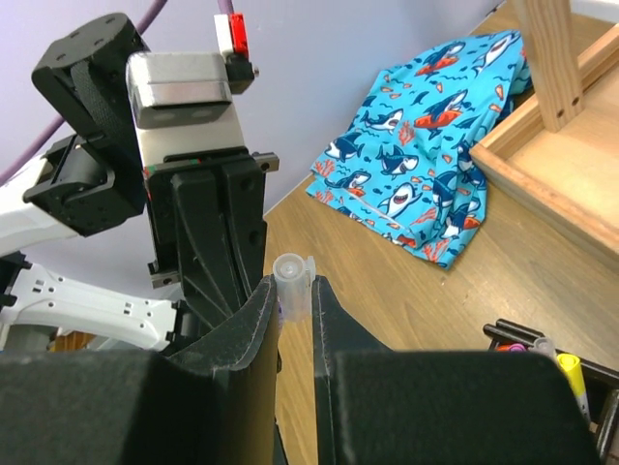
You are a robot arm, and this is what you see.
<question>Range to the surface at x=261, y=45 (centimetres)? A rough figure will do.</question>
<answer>62cm, roughly.</answer>
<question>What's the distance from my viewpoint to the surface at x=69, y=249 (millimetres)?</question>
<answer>Roughly 749mm.</answer>
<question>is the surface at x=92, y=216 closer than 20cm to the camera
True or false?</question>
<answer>False.</answer>
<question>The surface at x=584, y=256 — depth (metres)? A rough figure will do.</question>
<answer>It's roughly 0.40m from the lens.</answer>
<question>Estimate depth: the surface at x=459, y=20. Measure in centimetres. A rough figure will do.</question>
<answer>71cm or so.</answer>
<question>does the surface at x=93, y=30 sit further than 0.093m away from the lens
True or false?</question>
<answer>True.</answer>
